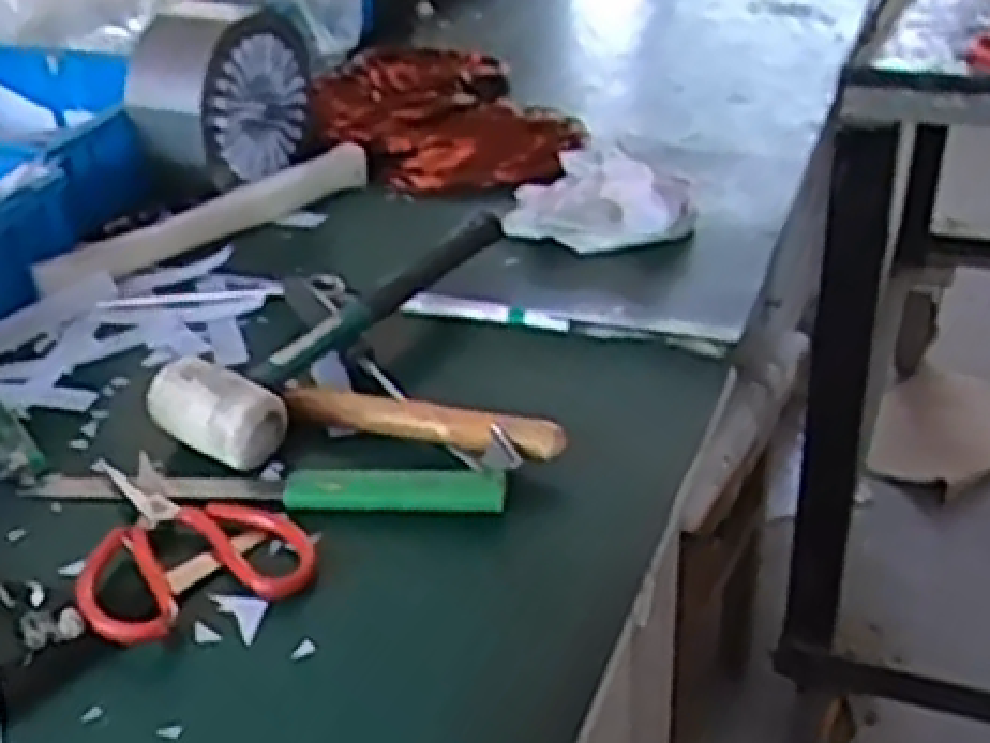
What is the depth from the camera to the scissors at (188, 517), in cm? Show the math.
Edge pixels: (78, 574), (316, 572)
Physical size parallel to the image plane: about 12.4 cm
Size in pixels = sqrt((316 - 78)^2 + (574 - 572)^2) = 238 px
Focal length: about 1250 px
Distance = focal length * physical size / size in pixels = 1250 * 12.4 / 238 = 65.1 cm
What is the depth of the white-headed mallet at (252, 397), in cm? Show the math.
Edge pixels: (145, 407), (502, 233)
Physical size parallel to the image plane: about 24.8 cm
Size in pixels = sqrt((502 - 145)^2 + (407 - 233)^2) = 397 px
Distance = focal length * physical size / size in pixels = 1250 * 24.8 / 397 = 78.1 cm
